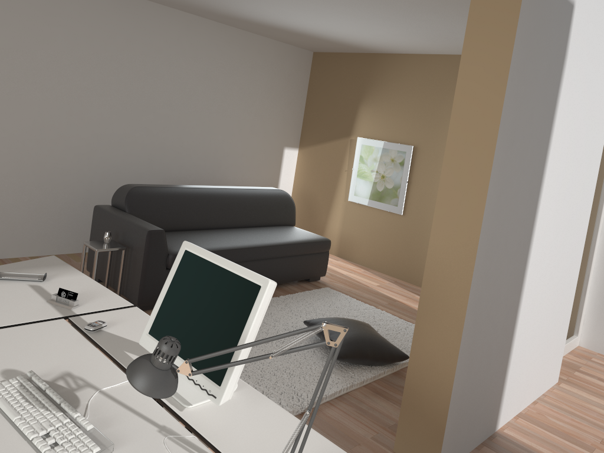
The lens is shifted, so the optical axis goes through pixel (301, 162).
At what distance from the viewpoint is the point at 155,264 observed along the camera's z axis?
156 inches

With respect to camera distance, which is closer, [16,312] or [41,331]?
[41,331]

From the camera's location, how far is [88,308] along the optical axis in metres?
2.21

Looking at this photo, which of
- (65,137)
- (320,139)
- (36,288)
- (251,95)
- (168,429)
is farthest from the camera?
(320,139)

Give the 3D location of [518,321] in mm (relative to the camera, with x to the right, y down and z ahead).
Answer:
(1259, 929, 3023)

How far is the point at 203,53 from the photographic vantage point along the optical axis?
5.89 metres

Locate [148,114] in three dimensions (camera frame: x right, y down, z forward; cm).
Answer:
(-163, -51, 552)

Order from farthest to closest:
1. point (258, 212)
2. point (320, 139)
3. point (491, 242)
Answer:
1. point (320, 139)
2. point (258, 212)
3. point (491, 242)

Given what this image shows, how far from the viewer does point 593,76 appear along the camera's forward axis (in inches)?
131

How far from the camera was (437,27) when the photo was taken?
14.9 ft

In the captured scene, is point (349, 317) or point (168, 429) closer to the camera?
point (168, 429)

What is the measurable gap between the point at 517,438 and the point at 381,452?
0.90 meters

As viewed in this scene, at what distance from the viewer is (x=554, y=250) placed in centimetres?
330

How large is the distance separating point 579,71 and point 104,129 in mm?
4203

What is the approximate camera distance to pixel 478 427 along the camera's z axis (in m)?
2.83

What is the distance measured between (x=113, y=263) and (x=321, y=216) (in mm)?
3247

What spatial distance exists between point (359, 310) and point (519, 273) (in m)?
2.02

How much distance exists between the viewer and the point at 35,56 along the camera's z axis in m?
4.64

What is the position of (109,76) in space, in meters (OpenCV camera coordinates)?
(-1.91, -0.85, 5.15)

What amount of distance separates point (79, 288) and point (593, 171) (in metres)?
3.38

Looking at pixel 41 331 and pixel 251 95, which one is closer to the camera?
pixel 41 331

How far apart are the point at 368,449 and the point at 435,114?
12.9 feet

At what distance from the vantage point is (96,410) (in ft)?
4.94
